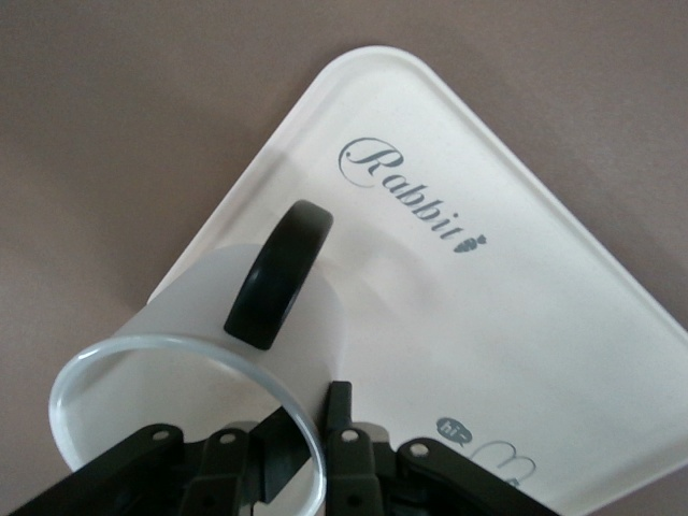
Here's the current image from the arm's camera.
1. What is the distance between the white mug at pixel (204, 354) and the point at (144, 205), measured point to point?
5.7 inches
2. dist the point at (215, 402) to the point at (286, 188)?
4.2 inches
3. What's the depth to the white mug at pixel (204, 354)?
4.5 inches
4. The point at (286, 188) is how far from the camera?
8.3 inches
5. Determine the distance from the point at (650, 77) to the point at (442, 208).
4.1 inches
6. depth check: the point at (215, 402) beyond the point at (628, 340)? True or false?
false
